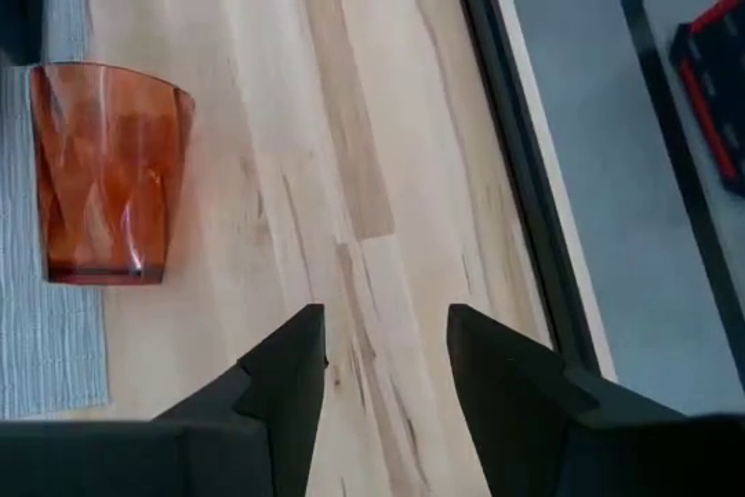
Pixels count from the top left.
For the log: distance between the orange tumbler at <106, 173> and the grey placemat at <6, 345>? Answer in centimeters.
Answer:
about 14.3 cm
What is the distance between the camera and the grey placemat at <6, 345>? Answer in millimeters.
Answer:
about 280 mm
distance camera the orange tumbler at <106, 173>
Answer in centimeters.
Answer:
about 23.2 cm
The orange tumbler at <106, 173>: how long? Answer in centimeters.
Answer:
about 11.4 cm
